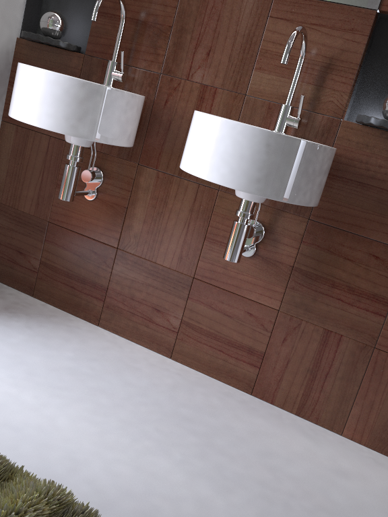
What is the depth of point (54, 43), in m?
2.197
